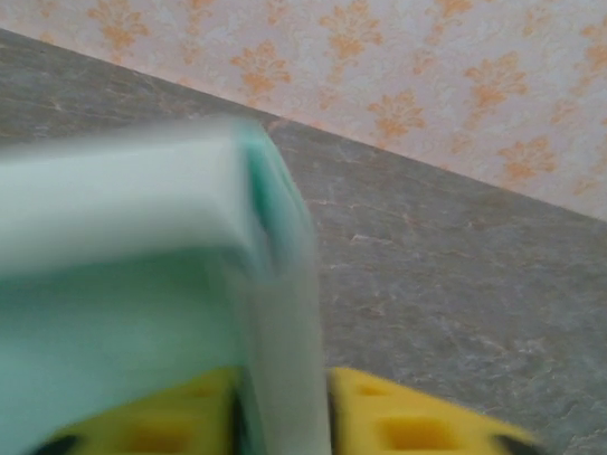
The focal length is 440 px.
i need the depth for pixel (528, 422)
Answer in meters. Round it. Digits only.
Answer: 0.26
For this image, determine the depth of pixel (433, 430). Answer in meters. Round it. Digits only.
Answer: 0.07
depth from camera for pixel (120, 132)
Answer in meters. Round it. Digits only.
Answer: 0.34
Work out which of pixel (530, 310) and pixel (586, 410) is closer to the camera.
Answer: pixel (586, 410)
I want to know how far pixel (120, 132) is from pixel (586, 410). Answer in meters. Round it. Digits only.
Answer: 0.38
